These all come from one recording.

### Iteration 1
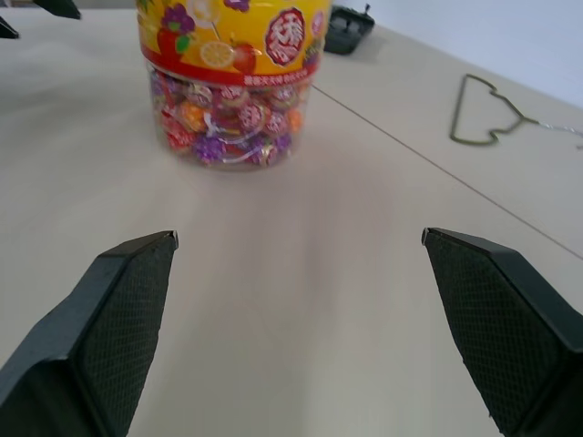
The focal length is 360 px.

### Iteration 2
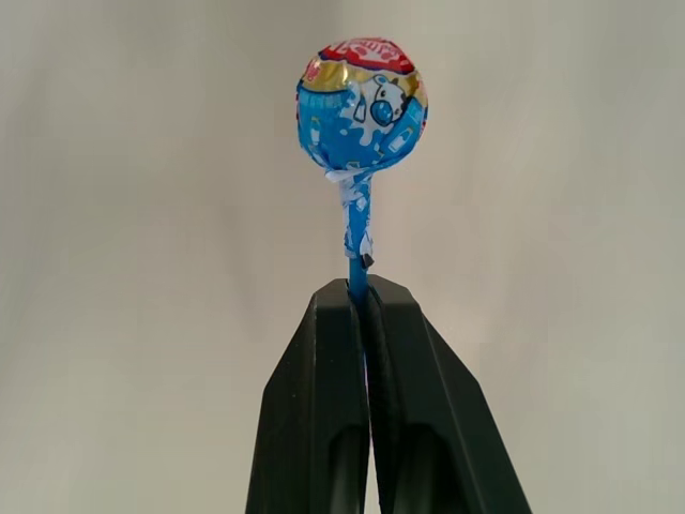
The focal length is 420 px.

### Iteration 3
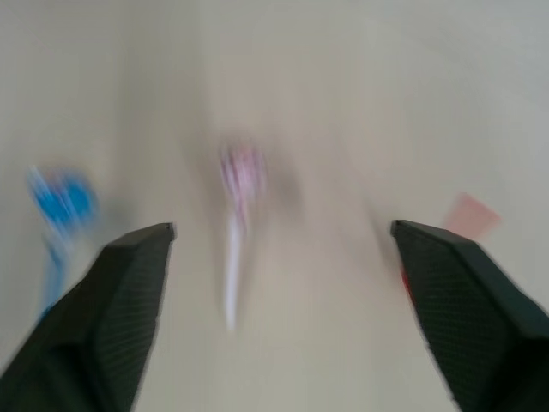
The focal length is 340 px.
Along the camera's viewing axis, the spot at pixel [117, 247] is 74 millimeters out.
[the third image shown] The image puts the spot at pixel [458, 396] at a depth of 70 millimeters.
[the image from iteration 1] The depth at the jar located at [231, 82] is 229 millimeters.
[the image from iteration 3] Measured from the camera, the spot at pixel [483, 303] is 63 millimeters away.
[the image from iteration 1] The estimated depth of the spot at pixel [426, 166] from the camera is 323 millimeters.
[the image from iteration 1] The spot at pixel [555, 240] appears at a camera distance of 274 millimeters.
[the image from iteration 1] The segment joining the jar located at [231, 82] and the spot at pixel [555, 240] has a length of 270 millimeters.
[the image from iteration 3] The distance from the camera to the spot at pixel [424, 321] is 84 millimeters.
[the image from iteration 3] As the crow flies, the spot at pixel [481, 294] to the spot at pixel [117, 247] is 75 millimeters.
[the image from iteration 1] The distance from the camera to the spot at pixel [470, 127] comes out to 404 millimeters.
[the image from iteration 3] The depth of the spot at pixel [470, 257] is 70 millimeters.
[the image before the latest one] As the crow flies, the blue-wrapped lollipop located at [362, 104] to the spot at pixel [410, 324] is 45 millimeters.
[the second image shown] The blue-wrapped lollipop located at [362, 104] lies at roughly 85 millimeters from the camera.
